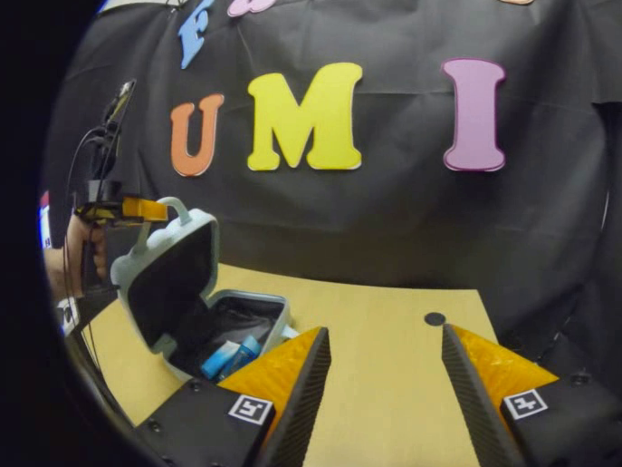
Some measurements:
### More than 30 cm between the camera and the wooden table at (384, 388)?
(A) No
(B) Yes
(B)

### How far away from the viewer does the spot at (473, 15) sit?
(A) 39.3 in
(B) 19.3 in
(B)

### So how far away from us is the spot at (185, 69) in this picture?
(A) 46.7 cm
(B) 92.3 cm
(B)

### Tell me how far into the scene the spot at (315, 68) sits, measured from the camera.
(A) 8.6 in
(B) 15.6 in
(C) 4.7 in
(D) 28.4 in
(D)

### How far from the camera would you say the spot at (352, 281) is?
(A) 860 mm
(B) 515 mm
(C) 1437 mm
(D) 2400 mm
(A)

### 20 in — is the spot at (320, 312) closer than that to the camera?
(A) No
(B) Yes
(A)

